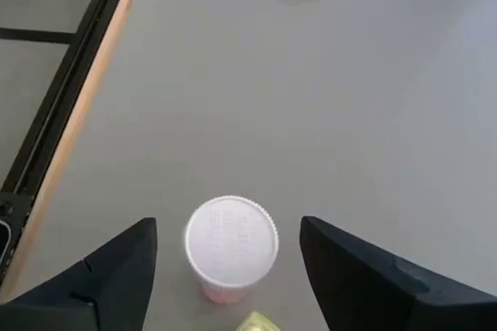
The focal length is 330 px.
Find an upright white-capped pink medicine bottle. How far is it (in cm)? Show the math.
Location: (230, 246)
Endpoints: (194, 210), (261, 279)
Span in pixels = sqrt((261 - 194)^2 + (279 - 210)^2) = 96 px
Real span: about 2.6 cm
Depth = focal length * real span / span in pixels = 330 * 2.6 / 96 = 8.9 cm
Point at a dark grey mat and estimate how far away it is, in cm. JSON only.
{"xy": [388, 120], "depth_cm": 17.9}
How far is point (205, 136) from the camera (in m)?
0.18
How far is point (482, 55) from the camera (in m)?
0.20
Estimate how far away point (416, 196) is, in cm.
15.8
